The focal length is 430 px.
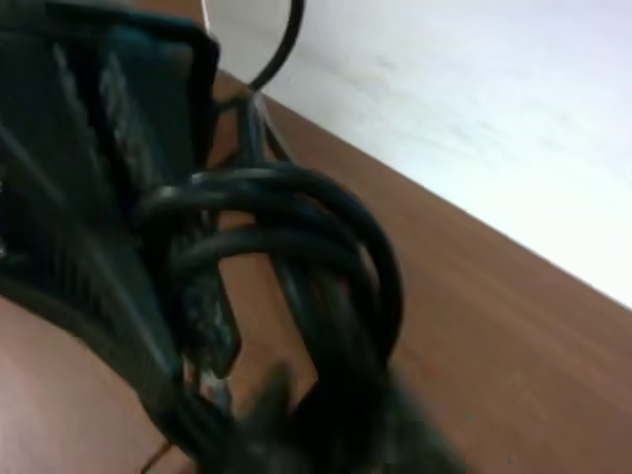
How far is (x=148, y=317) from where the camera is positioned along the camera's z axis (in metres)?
0.08

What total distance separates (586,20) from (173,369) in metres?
0.53

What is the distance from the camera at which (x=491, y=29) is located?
0.51 meters

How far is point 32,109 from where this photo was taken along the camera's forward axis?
0.09 m

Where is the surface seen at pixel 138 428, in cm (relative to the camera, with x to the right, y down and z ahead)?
(-17.1, 18.6, 42.2)

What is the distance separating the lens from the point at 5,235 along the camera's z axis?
0.349 ft

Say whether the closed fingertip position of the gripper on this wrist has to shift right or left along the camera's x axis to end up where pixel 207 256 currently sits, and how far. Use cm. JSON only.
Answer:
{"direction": "left", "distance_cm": 2.5}

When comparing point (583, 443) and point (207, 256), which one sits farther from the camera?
point (583, 443)

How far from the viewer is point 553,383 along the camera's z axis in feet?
1.50

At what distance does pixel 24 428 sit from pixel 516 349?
0.52 m

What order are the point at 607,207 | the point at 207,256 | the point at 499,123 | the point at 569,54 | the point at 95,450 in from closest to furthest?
the point at 207,256 → the point at 95,450 → the point at 569,54 → the point at 607,207 → the point at 499,123

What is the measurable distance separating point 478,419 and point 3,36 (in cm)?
46.9

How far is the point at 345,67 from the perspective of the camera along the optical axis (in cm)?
72.0

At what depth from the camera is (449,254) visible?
0.60 m

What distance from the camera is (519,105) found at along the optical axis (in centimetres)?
52.4

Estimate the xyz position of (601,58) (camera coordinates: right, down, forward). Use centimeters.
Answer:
(30.2, -18.9, 43.4)

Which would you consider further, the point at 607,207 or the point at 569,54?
the point at 607,207

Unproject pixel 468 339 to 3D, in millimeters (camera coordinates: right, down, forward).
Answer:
(180, 121, 497)

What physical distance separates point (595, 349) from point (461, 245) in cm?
21.0

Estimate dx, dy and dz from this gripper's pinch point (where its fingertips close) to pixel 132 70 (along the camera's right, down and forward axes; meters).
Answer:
(-0.047, -0.074, 0.007)

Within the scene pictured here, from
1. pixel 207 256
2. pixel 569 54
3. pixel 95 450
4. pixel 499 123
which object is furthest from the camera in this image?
pixel 499 123

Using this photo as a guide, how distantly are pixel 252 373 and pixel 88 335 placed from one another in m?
0.39

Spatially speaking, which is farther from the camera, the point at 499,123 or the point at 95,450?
the point at 499,123

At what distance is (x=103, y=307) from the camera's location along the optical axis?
8.6 cm

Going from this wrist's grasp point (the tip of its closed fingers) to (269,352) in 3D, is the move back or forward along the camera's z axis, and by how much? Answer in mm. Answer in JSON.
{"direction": "forward", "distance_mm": 389}

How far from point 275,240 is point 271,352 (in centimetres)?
42.4

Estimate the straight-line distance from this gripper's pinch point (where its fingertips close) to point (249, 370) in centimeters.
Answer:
39.6
